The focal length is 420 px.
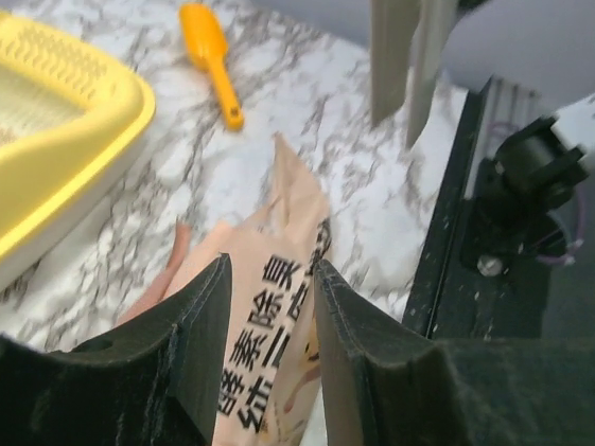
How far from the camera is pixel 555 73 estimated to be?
2.262 ft

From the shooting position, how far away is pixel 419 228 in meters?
0.537

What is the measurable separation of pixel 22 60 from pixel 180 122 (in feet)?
0.623

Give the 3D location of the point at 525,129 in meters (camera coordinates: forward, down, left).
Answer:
(0.461, -0.104, -0.254)

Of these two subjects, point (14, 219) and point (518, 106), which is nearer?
point (14, 219)

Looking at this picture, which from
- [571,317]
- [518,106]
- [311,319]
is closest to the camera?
[311,319]

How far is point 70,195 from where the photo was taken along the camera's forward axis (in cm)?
37.8

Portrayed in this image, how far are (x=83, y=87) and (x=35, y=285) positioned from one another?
0.219 meters

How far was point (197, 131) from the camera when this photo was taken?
0.556 meters

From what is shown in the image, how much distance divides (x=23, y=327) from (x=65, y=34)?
1.112ft

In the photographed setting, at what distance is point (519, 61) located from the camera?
2.290 feet

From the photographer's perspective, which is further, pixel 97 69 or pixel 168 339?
pixel 97 69

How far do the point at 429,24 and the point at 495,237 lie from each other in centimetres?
46.0

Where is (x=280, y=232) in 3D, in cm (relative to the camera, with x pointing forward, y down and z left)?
(30.3, 0.7, 1.2)

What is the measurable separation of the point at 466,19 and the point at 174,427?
76.4cm

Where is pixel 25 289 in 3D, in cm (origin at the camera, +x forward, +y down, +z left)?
(40.7, 6.7, 27.1)

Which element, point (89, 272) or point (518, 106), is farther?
point (518, 106)

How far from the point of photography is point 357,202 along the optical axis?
0.541 m

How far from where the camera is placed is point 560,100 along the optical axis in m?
0.716

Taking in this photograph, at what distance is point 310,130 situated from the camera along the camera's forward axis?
595mm

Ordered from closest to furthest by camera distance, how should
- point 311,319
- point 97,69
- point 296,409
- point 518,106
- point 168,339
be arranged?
point 168,339 < point 311,319 < point 296,409 < point 97,69 < point 518,106

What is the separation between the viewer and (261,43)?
0.683 m

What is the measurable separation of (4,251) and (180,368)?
0.342m
